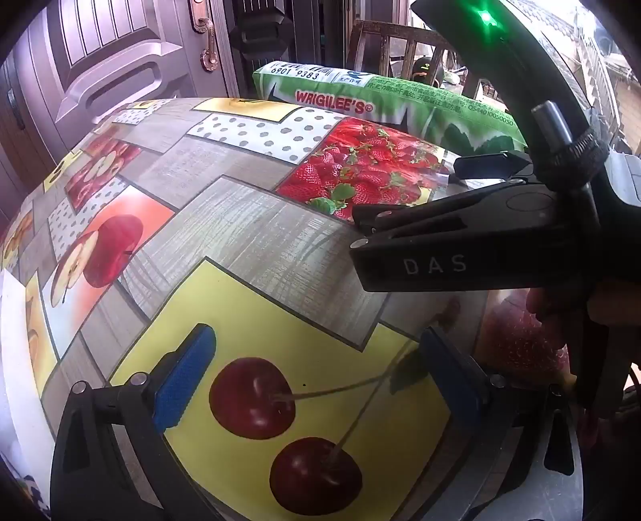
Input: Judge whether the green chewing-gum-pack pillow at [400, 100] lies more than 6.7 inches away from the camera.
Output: yes
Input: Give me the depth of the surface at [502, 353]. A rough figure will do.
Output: 4 inches
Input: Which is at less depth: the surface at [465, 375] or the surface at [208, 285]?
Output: the surface at [465, 375]
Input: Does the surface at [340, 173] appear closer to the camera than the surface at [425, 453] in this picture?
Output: no
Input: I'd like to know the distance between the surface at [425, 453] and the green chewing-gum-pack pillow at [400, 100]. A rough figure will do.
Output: 18 inches
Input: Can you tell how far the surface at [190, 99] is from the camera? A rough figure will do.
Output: 12 inches
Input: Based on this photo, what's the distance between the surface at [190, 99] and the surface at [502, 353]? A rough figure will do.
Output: 19 inches
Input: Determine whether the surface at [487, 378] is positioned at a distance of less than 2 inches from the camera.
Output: no
